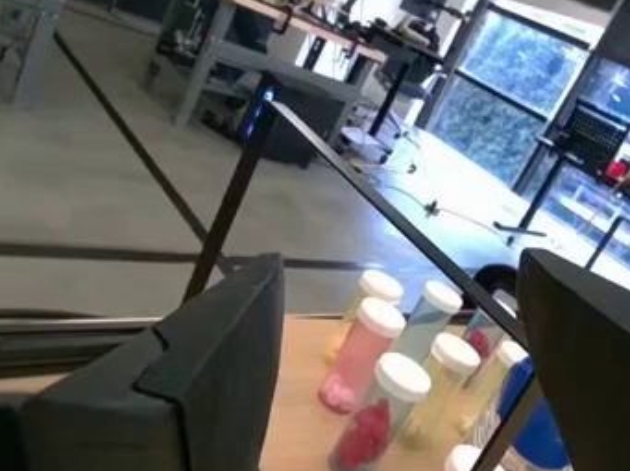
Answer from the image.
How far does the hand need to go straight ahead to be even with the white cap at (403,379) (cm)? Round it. 13
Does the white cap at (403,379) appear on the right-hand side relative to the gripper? yes
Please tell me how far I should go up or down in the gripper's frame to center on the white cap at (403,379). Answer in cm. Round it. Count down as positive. 13
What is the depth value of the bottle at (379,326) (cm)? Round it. 31
